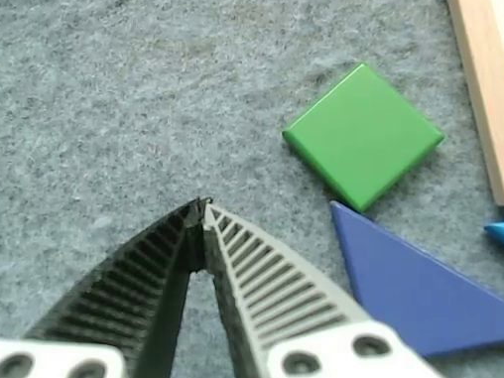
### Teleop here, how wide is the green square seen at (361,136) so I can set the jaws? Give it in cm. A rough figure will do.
Maybe 3 cm.

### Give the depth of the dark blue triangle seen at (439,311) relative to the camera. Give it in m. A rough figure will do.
Maybe 0.12 m.

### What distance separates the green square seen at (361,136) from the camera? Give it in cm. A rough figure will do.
Roughly 14 cm from the viewpoint.

